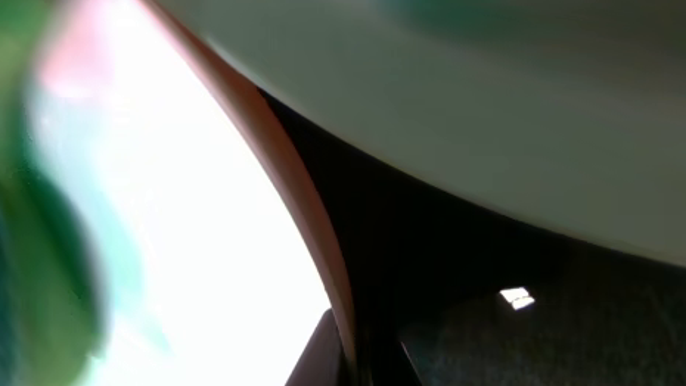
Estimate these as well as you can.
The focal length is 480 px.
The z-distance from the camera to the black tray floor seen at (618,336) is 3in.
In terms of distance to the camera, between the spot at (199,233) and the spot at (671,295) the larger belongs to the spot at (199,233).
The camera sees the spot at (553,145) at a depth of 3in.
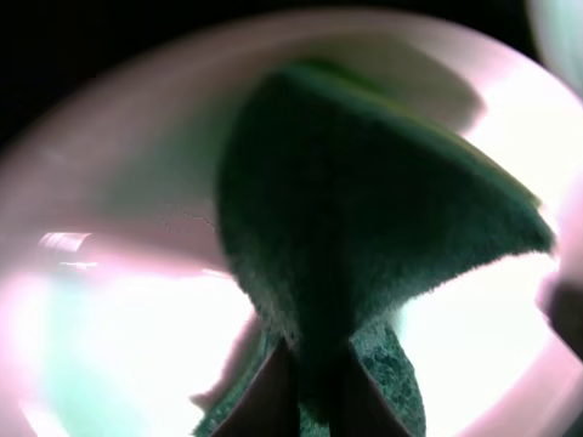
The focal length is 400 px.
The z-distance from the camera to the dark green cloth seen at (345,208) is 4in.
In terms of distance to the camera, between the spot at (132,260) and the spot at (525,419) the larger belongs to the spot at (525,419).
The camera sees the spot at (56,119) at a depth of 3in.
